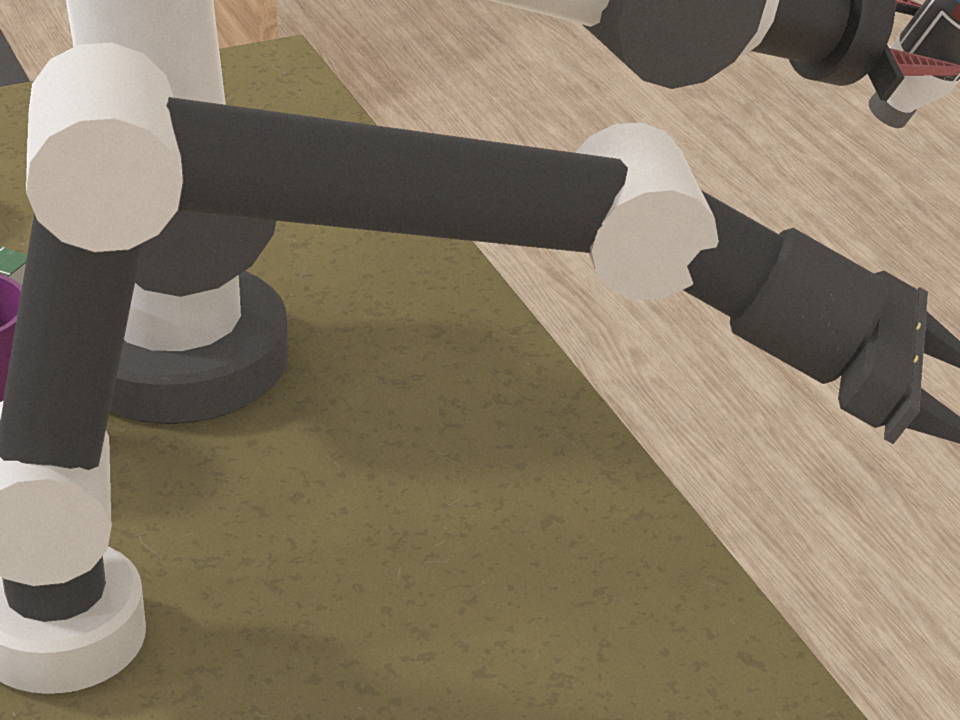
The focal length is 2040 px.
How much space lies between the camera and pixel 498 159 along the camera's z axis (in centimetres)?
96.6

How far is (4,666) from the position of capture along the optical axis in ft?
3.254

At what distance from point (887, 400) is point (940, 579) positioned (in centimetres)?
158.1

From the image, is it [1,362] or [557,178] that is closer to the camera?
[557,178]

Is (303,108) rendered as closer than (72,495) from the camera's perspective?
No

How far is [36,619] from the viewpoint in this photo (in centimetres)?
99.2

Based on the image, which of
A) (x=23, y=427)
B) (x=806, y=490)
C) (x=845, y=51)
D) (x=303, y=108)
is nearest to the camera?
(x=23, y=427)

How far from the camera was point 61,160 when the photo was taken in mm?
838

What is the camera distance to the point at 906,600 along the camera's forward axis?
248.4 centimetres

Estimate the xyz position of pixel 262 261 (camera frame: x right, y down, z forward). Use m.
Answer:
(-0.141, -0.064, 1.326)

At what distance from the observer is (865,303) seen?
1018 millimetres

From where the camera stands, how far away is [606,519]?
111.8 cm

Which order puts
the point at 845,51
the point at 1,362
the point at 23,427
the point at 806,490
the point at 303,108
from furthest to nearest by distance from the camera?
the point at 806,490 > the point at 303,108 > the point at 845,51 > the point at 1,362 > the point at 23,427

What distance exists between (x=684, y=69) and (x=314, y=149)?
378 mm

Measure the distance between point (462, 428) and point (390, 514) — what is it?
8.8 cm

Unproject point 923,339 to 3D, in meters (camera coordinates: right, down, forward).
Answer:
(0.228, -0.011, 1.050)

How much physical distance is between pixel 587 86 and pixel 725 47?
7.748ft

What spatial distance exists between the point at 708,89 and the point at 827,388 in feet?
2.927

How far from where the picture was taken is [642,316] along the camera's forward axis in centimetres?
298.0

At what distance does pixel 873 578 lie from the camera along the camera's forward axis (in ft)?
8.253

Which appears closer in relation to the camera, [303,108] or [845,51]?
[845,51]

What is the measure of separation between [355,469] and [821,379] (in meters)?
0.273

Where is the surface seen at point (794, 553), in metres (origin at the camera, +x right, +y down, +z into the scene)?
(0.393, 0.242, 2.551)
